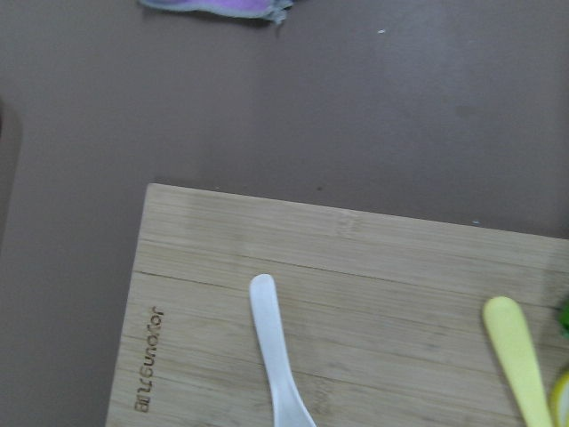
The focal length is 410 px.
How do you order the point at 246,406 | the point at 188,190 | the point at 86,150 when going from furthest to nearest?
the point at 86,150 > the point at 188,190 > the point at 246,406

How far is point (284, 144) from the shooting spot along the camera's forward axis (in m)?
0.299

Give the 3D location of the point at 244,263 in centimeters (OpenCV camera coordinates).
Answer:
(-2.7, 3.5, 27.7)

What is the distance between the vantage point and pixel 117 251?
0.309m

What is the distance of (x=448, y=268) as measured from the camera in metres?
0.258

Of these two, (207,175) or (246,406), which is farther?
(207,175)

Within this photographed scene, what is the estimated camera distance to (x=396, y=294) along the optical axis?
0.855ft

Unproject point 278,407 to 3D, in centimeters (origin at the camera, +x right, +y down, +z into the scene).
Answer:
(-0.4, 12.0, 25.2)

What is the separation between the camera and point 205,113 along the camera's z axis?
31.0 cm

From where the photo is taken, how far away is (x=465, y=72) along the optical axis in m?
0.284

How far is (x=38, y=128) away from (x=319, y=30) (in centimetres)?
23.5

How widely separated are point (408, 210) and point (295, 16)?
16.6 cm

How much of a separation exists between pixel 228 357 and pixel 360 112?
191 millimetres

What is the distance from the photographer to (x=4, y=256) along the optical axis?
32.2cm

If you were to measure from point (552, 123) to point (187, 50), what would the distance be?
266 mm

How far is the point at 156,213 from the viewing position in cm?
29.1

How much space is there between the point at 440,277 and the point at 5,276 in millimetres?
322

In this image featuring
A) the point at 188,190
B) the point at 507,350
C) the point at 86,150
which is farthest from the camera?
the point at 86,150

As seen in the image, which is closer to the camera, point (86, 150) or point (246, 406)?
point (246, 406)

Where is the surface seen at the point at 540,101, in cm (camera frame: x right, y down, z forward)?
(17.1, -7.4, 27.5)

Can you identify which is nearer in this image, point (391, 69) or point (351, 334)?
point (351, 334)

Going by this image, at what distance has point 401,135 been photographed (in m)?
0.287

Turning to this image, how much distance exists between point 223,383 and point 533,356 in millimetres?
190
